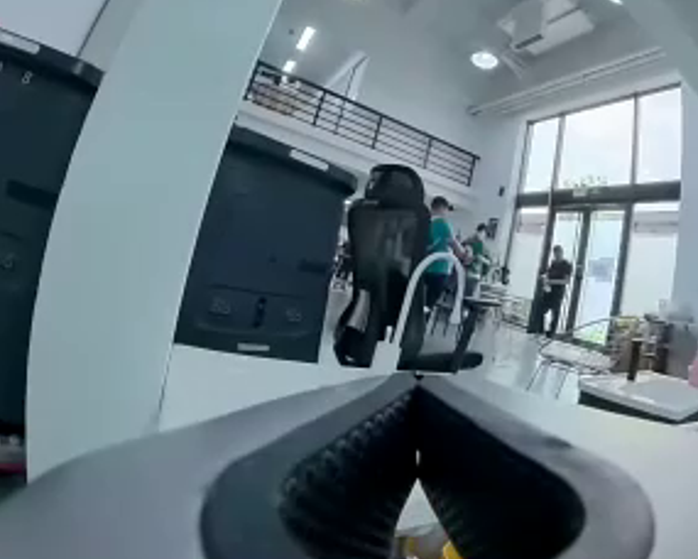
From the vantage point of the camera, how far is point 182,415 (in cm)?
54.9

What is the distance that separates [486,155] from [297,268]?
21.899 feet

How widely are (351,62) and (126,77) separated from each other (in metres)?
6.373

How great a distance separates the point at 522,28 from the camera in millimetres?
4426

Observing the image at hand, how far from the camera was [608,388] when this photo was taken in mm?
1183

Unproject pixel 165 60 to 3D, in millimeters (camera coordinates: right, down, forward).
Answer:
(-293, -313, 483)

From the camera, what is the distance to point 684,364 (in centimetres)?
333.5

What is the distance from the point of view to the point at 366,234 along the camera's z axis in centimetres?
151.0

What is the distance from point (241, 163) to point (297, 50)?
19.046 feet

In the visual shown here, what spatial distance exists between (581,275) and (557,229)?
0.934 m

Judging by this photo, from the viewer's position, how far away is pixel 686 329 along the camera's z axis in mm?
3332

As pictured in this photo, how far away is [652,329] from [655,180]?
2165 mm

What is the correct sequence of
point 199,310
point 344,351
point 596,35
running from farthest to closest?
point 596,35, point 344,351, point 199,310

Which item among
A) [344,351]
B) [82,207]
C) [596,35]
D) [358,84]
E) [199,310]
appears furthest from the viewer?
[358,84]

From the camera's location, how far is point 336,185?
3.738ft

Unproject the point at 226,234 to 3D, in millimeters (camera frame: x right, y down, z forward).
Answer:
(-327, -113, 985)

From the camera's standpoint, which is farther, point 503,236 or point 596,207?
point 503,236

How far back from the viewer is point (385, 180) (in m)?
1.401

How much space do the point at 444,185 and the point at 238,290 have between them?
6.003m

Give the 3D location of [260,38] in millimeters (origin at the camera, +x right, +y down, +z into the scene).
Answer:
(-160, -384, 525)

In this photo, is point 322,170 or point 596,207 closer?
point 322,170

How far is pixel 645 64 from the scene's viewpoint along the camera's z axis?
3648 millimetres

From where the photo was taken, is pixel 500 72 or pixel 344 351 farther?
pixel 500 72
